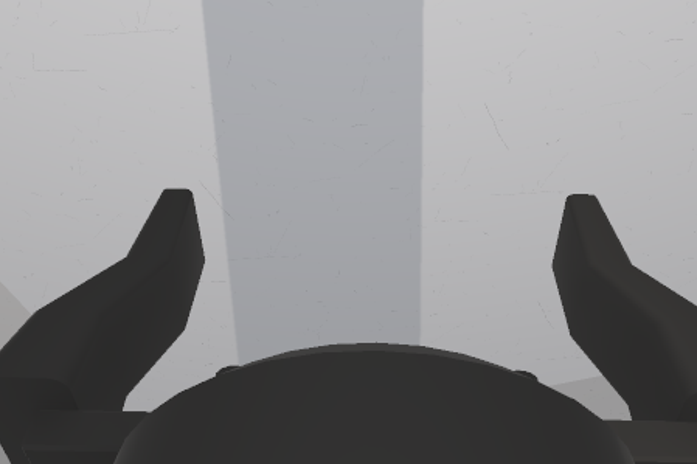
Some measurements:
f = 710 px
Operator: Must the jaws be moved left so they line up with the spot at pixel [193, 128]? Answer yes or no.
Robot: yes
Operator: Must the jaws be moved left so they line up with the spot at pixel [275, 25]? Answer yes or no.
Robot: yes
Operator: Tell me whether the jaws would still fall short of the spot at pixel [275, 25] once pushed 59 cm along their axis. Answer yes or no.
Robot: no
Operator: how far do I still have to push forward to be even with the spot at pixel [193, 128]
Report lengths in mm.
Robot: 242
